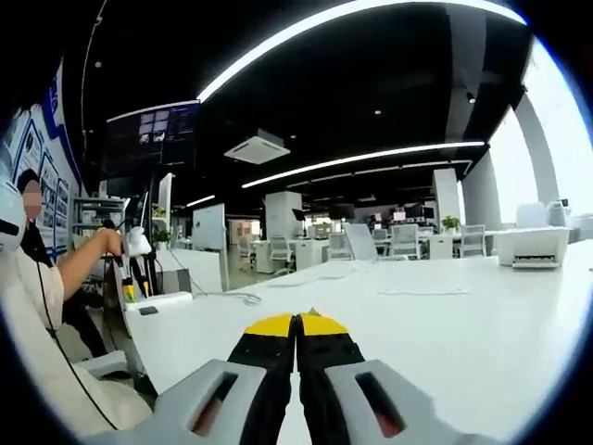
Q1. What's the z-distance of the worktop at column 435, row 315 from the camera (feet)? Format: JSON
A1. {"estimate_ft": 1.0}

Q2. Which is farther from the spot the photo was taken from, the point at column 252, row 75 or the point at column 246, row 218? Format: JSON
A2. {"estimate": "point at column 246, row 218"}

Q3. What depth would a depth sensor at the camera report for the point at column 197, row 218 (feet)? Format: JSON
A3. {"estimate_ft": 9.2}

